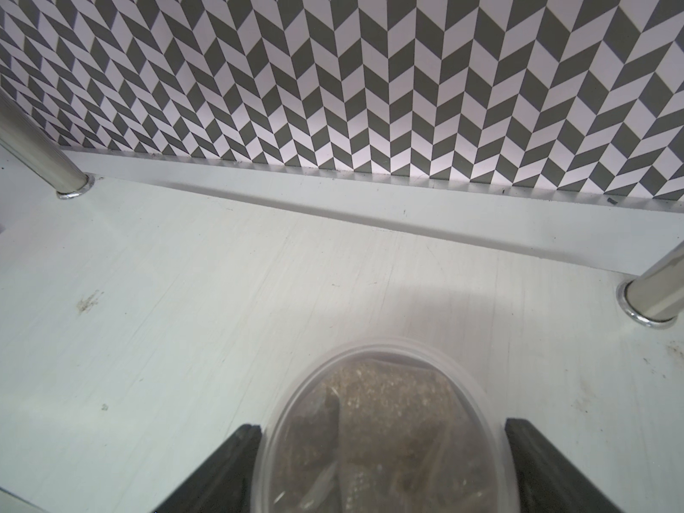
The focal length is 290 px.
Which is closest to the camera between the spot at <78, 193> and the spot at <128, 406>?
spot at <128, 406>
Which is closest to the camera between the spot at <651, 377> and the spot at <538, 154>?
spot at <651, 377>
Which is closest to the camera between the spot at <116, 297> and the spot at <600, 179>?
spot at <116, 297>
